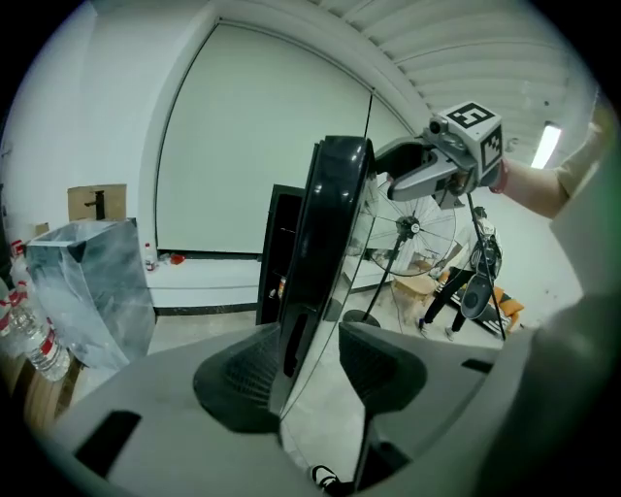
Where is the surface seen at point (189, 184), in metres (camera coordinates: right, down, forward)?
(-0.879, -0.482, 0.849)

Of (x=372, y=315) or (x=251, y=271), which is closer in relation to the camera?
(x=251, y=271)

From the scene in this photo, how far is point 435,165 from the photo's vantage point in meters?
0.129

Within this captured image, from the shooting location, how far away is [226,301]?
1112 mm

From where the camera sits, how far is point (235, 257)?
132.8 centimetres

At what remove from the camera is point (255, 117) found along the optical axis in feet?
2.862

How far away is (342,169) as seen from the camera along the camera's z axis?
0.094m

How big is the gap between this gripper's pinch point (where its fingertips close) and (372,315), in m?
1.821

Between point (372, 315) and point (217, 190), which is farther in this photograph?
point (372, 315)

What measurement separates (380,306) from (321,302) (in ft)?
6.826

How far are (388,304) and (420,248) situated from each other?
1.356 m

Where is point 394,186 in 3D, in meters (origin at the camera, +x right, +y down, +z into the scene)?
(0.102, -0.076, 0.153)

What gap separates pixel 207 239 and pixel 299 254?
125.3 centimetres

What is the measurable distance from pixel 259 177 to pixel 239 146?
0.292m

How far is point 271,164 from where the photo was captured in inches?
42.50

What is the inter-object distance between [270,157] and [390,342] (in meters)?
1.323

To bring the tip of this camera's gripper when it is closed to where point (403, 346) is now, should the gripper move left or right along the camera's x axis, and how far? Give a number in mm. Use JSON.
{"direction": "right", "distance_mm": 38}

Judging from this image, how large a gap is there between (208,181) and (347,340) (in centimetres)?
126.9

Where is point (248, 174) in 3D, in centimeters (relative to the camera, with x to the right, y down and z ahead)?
(-47.4, -59.8, 103.0)

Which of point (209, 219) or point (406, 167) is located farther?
point (209, 219)

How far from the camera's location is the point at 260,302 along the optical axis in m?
0.717

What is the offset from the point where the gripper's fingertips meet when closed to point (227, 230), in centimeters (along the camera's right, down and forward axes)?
(-67.8, -21.5, 99.8)

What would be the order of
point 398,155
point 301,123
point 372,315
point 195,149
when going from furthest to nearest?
point 372,315
point 301,123
point 195,149
point 398,155

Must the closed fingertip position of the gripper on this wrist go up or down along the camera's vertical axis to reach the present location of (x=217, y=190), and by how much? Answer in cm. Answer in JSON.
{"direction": "up", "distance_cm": 50.7}

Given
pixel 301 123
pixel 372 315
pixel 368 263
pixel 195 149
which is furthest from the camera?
pixel 368 263

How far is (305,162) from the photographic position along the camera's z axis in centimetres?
119.9

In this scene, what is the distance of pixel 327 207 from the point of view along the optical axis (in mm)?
100
